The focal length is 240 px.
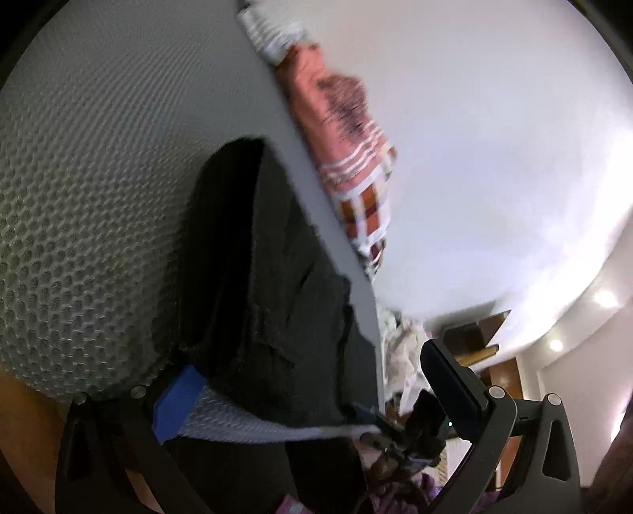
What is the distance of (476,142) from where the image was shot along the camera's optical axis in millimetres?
601

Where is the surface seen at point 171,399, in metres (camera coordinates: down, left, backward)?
(0.044, 0.049, -0.063)

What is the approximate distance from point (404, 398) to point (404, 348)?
0.302 metres

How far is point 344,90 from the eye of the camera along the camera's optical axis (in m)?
0.459

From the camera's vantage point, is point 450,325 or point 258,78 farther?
point 450,325

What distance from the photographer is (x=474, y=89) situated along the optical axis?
0.455 metres

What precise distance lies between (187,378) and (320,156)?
53.5cm

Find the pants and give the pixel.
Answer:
(269,277)

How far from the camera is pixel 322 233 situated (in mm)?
498

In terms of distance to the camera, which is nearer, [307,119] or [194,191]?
[194,191]

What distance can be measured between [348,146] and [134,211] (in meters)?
0.497

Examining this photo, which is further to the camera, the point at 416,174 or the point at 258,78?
the point at 416,174

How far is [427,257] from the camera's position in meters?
1.096

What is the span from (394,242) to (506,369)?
424.3 cm

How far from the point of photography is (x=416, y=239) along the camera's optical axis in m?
1.000

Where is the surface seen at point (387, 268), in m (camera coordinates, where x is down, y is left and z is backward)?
(-0.001, -0.338, -1.161)

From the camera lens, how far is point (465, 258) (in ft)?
3.595

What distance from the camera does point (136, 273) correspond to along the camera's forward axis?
4.26 inches
